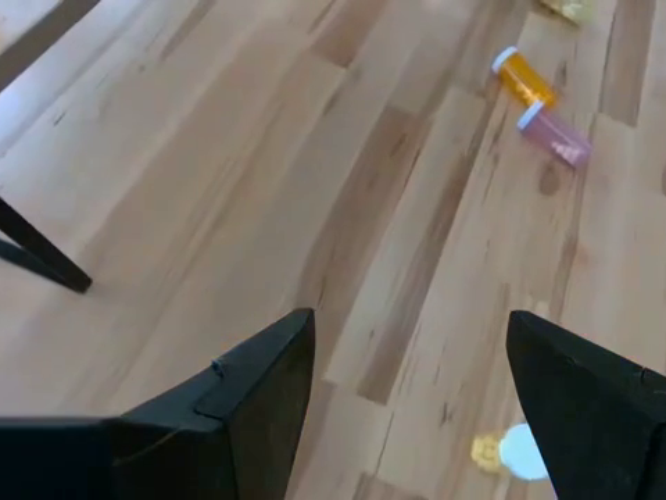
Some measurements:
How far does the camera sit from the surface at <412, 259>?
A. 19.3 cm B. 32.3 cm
B
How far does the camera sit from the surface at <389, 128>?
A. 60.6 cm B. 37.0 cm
B
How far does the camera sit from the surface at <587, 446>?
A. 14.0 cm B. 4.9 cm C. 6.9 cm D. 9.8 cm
C
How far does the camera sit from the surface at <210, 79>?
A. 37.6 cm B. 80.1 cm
A
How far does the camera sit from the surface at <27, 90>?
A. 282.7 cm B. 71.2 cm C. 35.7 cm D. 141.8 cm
C
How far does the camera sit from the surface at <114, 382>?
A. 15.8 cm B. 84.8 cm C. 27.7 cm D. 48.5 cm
C
